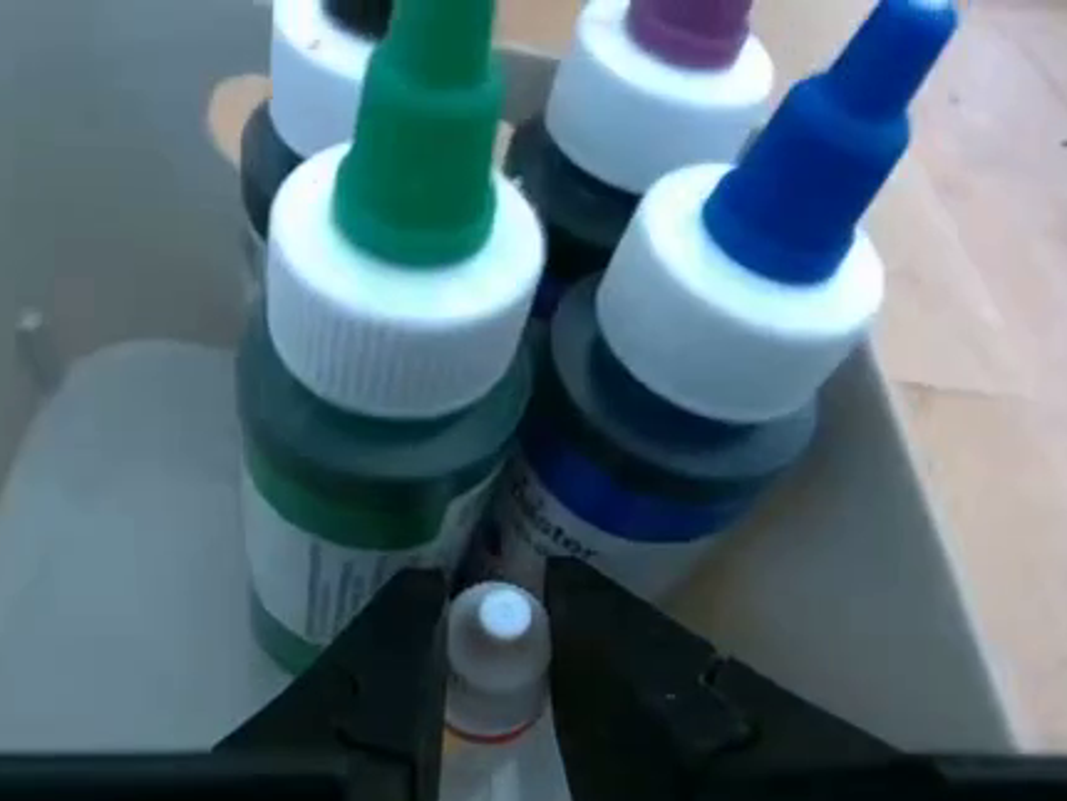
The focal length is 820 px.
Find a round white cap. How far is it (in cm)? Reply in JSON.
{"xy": [728, 338], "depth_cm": 8.3}
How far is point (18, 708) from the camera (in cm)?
13.8
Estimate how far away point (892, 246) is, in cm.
26.2
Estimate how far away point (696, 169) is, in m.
0.09
